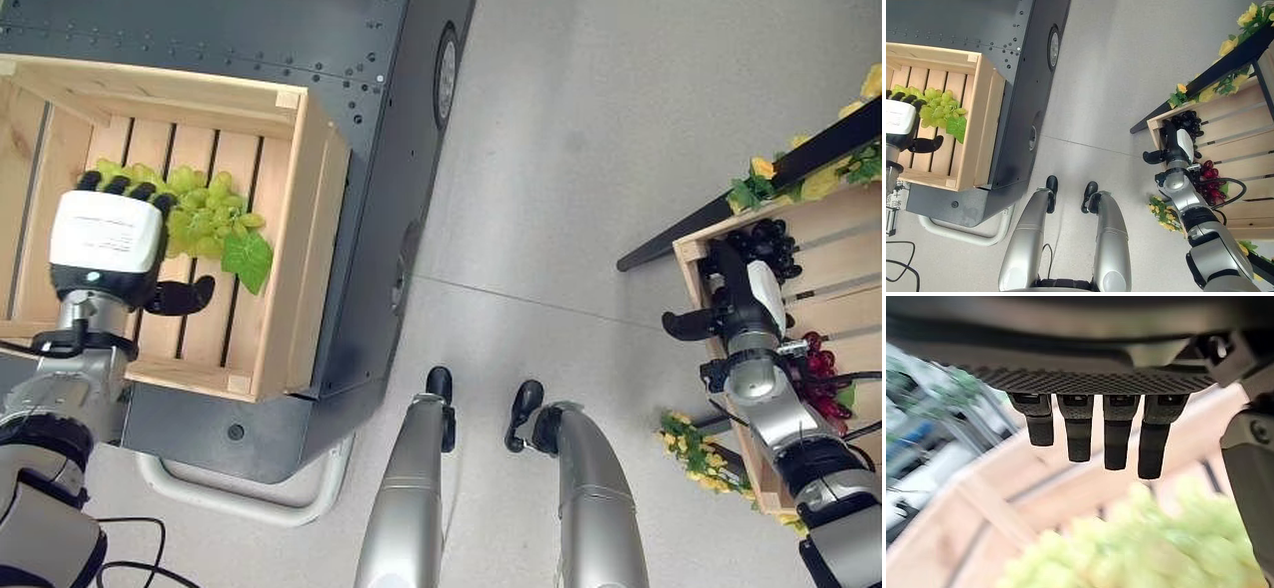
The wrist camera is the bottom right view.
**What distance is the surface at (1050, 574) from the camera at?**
The surface at (1050, 574) sits about 0.274 metres away.

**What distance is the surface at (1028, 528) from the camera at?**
The surface at (1028, 528) sits about 0.401 metres away.

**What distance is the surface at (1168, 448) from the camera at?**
The surface at (1168, 448) sits about 0.334 metres away.

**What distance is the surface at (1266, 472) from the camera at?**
The surface at (1266, 472) sits about 0.063 metres away.

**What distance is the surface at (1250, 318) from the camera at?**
The surface at (1250, 318) sits about 0.052 metres away.

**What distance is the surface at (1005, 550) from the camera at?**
The surface at (1005, 550) sits about 0.361 metres away.

